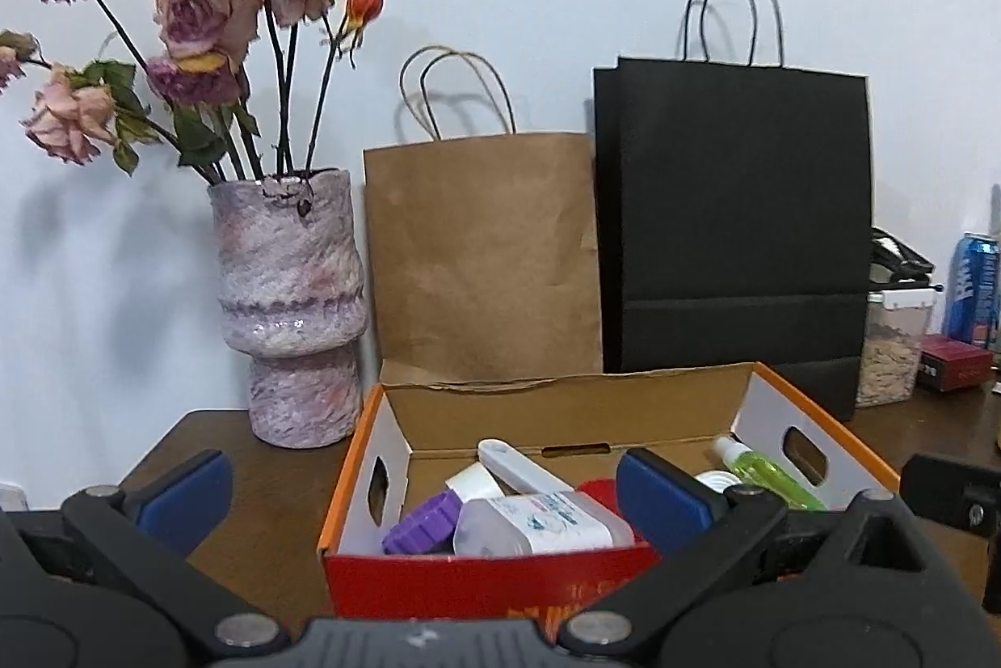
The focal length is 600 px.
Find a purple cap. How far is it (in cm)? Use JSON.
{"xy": [431, 522], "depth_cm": 35.0}
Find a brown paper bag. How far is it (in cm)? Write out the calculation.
Location: (480, 230)
Edge pixels: (367, 219), (594, 205)
Apparent span = √((594 - 367)² + (219 - 205)²) = 227 px
Real span ≈ 21.0 cm
Distance = focal length · real span / apparent span = 600 · 21.0 / 227 = 55.5 cm
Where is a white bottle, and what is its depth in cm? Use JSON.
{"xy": [552, 522], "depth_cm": 31.2}
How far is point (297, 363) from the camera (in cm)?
51.7
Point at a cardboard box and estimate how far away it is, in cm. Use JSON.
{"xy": [418, 435], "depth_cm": 50.2}
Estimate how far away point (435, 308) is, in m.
0.548
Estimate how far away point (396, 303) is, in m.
0.565
